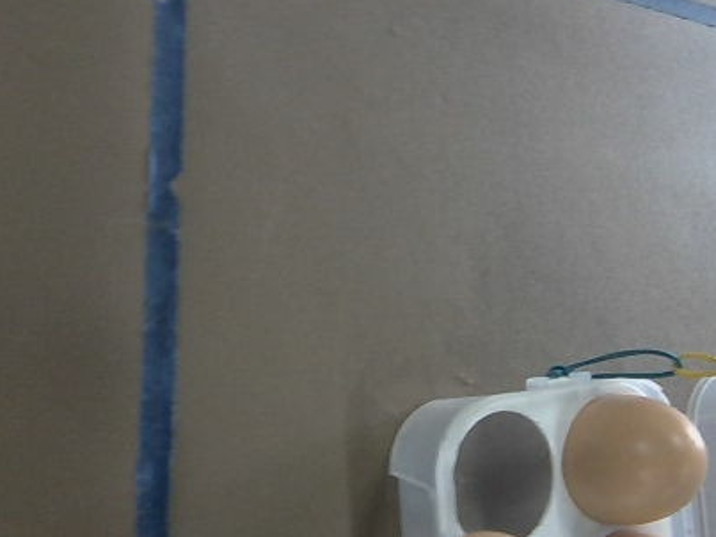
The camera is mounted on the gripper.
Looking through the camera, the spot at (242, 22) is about 26.9 centimetres away.
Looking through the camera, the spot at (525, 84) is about 32.4 centimetres away.
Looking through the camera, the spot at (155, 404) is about 24.1 centimetres away.
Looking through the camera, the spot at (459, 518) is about 27.9 centimetres away.
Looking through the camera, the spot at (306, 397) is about 26.3 centimetres away.
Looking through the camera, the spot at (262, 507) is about 25.2 centimetres away.
